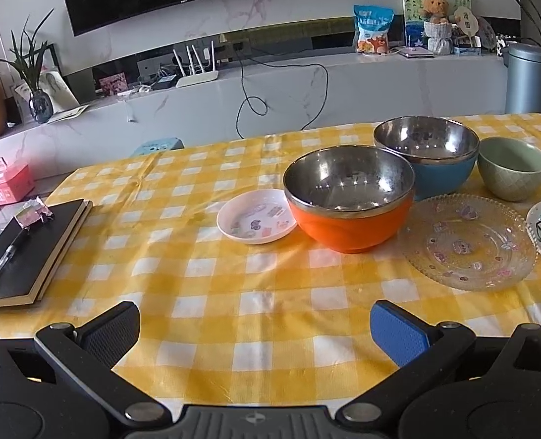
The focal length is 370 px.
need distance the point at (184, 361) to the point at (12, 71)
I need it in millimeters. 2146 millimeters.
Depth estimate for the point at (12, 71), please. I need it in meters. 1.596 meters.
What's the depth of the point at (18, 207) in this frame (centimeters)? 154.1 centimeters.
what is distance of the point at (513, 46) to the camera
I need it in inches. 49.7 inches.
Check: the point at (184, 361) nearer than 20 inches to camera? Yes.
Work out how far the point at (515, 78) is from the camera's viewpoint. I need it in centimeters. 129.4 centimeters.
